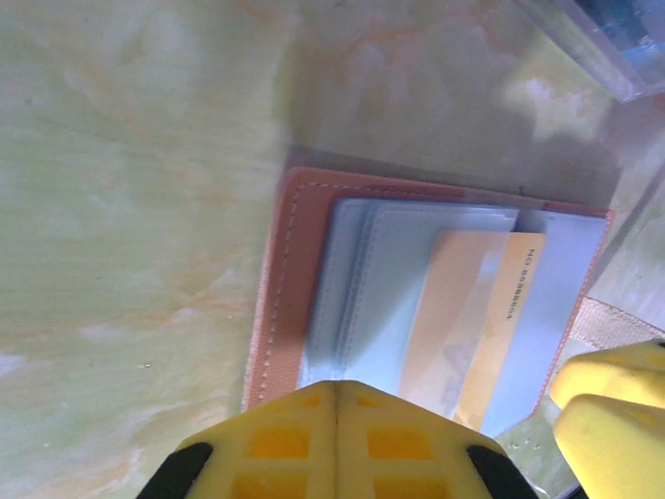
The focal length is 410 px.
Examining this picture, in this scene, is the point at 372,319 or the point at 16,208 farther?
the point at 372,319

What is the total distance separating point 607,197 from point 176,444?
0.19 m

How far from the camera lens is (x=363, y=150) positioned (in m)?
0.09

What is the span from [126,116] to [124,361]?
0.04 metres

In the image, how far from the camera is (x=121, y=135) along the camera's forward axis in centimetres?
6.5

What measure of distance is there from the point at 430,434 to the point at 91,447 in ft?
0.22

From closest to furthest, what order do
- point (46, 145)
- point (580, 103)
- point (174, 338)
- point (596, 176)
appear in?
point (46, 145), point (174, 338), point (580, 103), point (596, 176)

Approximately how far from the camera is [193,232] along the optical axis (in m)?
0.08

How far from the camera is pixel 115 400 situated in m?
0.08

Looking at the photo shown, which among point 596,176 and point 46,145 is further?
point 596,176

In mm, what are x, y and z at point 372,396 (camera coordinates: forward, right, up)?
(81, 8, -29)

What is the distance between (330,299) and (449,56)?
2.59 inches

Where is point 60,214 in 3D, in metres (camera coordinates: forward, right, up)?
(0.064, -0.043, 0.005)

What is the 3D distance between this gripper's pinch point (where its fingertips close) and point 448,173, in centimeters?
6.2

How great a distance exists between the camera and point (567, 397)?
0.12m

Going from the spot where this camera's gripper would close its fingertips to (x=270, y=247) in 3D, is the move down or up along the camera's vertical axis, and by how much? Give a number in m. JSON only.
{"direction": "up", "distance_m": 0.030}

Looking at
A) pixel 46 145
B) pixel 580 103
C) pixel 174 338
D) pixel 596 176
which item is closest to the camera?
pixel 46 145

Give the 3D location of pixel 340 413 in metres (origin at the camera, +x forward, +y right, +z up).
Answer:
(0.074, 0.001, -0.030)

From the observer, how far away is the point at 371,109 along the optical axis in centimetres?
9.1

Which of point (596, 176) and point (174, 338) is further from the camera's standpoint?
point (596, 176)

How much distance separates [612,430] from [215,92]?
0.373 feet

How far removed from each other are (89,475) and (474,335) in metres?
0.11

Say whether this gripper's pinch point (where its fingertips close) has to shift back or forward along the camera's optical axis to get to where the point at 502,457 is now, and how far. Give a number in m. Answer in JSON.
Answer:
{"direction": "back", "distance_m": 0.034}

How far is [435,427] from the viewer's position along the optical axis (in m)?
0.07

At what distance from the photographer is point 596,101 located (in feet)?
0.48

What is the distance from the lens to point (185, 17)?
6.5 centimetres

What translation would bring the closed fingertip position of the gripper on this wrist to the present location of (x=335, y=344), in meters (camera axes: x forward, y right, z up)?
(0.004, 0.000, 0.007)
